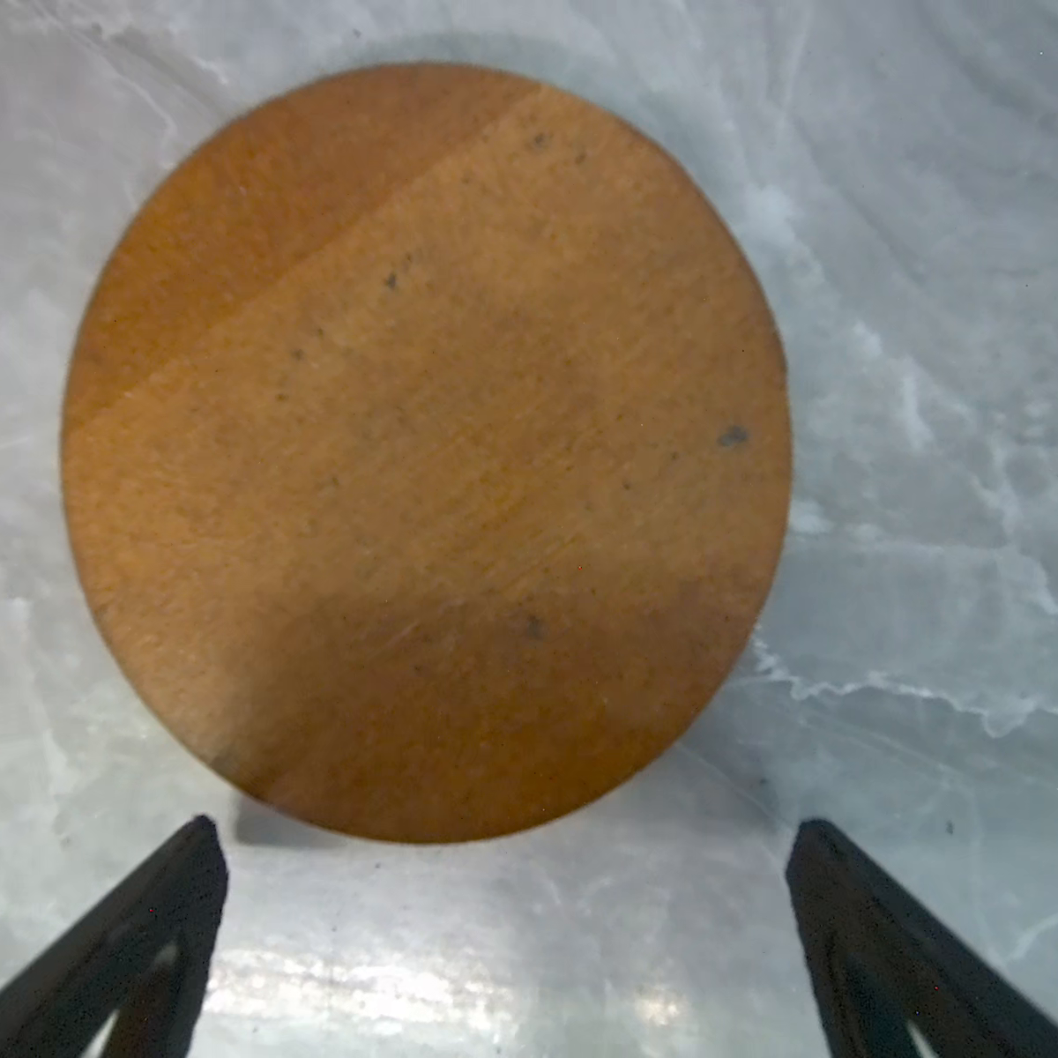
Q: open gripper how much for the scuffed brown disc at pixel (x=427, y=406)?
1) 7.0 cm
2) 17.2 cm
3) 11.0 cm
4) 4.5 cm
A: 3) 11.0 cm
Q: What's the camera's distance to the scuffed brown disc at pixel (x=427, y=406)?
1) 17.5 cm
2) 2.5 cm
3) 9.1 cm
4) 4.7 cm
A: 3) 9.1 cm
